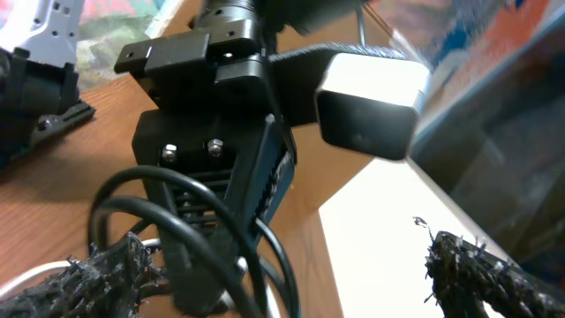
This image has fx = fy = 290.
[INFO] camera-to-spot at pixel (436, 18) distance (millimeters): 891
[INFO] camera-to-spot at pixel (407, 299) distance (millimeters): 622
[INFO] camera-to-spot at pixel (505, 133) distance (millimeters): 988
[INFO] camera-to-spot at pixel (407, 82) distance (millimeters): 110
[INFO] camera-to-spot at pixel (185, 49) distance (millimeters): 112
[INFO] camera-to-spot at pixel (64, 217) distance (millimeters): 405
